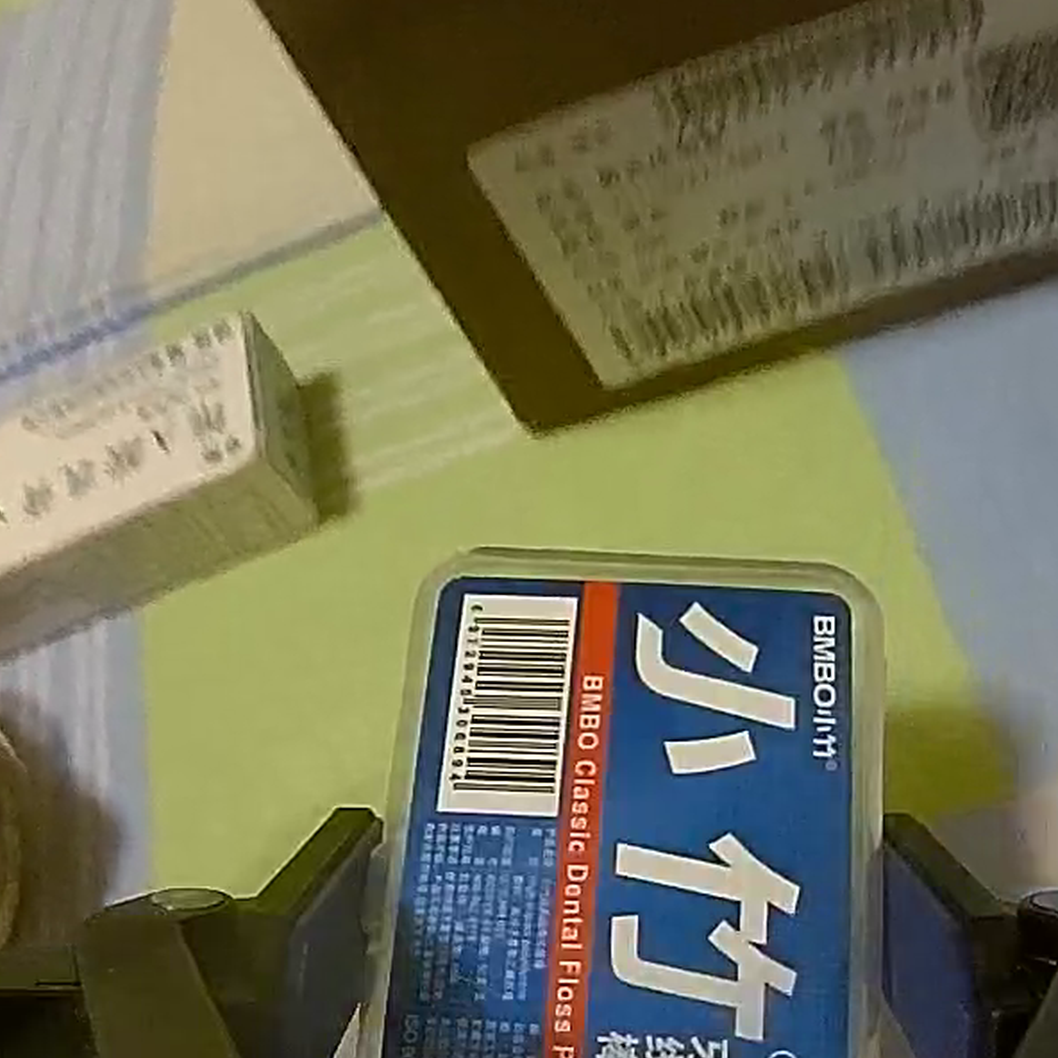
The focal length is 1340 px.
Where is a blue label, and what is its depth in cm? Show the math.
Pixel: (622, 942)
Edge pixels: (399, 888), (852, 908)
Size in pixels = sqrt((852 - 399)^2 + (908 - 888)^2) = 453 px
True size: about 4.4 cm
Depth = focal length * true size / size in pixels = 1340 * 4.4 / 453 = 13.0 cm
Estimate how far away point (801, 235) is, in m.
0.221
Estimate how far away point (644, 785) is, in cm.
13.0
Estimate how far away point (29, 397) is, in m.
0.307
